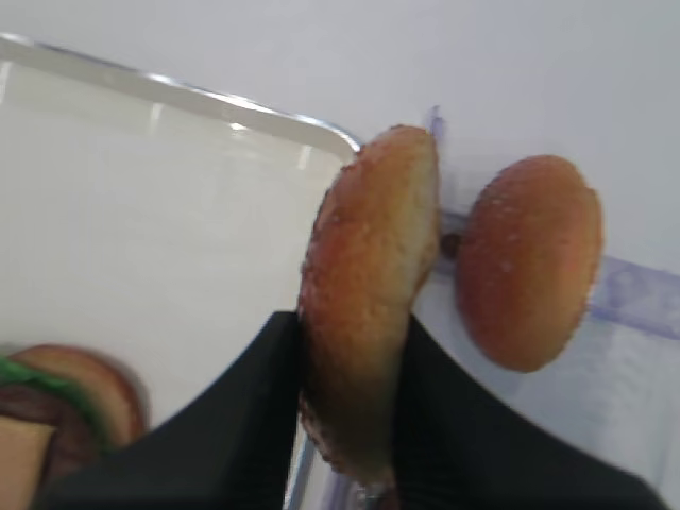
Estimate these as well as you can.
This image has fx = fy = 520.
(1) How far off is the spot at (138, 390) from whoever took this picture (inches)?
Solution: About 10.8 inches from the camera.
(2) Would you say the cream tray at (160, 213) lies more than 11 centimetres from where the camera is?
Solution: Yep.
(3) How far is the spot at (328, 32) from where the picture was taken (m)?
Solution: Maybe 0.267 metres.
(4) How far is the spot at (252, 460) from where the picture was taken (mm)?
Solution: Its depth is about 65 millimetres.
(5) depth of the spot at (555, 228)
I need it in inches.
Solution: Looks like 7.4 inches.
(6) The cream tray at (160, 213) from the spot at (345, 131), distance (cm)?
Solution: Best guess: 10.7 centimetres.
